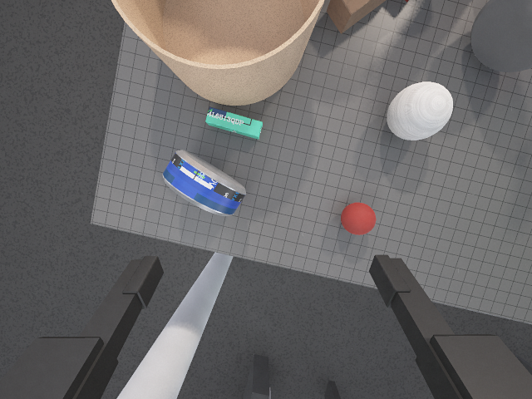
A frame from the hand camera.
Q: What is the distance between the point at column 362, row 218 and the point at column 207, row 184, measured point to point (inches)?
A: 6.8
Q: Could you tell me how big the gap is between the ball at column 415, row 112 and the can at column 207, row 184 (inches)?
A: 7.2
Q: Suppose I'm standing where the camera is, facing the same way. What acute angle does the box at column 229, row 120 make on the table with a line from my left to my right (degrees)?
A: 16
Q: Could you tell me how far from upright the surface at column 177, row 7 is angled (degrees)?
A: 90
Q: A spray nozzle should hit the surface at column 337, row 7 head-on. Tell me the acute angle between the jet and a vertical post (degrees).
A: 90
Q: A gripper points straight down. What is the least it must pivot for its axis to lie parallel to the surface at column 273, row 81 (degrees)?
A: 3
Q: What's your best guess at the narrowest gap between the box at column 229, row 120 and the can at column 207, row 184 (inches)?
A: 1.6
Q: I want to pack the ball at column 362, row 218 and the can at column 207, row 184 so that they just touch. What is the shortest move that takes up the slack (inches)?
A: 4.7
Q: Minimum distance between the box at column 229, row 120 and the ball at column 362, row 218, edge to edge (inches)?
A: 5.4
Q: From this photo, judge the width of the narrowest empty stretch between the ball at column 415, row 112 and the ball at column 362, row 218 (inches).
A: 3.4
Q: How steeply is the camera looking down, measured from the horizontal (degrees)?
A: 85
